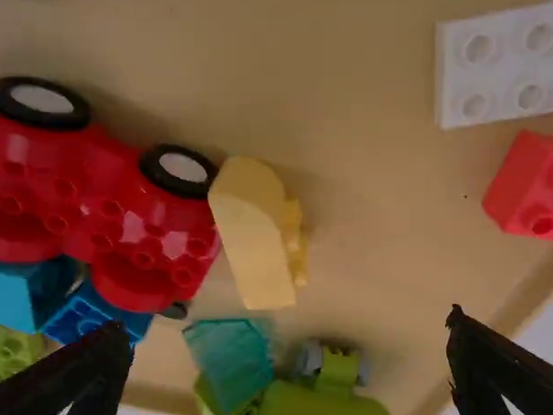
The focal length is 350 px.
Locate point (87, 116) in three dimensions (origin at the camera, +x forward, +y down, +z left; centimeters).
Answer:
(11.8, -3.0, 6.3)

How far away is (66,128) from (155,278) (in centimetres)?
5.9

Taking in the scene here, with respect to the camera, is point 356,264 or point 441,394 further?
point 441,394

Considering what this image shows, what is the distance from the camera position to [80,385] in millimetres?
74

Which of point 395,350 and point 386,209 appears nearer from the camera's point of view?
point 386,209

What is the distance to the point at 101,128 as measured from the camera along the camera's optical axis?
12.3 cm

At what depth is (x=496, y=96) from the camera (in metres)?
0.111

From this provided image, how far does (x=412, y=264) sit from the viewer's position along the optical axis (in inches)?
6.08

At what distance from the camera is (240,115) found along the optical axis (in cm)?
12.6

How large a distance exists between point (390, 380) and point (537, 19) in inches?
7.16

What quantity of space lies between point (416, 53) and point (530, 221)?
70 mm

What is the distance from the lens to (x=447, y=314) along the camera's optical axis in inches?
6.63

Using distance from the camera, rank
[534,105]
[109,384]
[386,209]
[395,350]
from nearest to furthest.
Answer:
[109,384] < [534,105] < [386,209] < [395,350]

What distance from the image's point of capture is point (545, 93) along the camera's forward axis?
10.9 cm

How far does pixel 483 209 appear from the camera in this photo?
136 mm

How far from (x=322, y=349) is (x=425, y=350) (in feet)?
0.187

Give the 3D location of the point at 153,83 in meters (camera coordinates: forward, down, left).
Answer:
(0.123, -0.043, 0.043)

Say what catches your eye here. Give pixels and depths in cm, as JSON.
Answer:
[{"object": "pale yellow sloped block", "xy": [253, 237], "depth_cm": 11.6}, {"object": "red block", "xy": [532, 187], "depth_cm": 11.3}, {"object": "white block", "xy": [504, 62], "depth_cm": 10.6}]
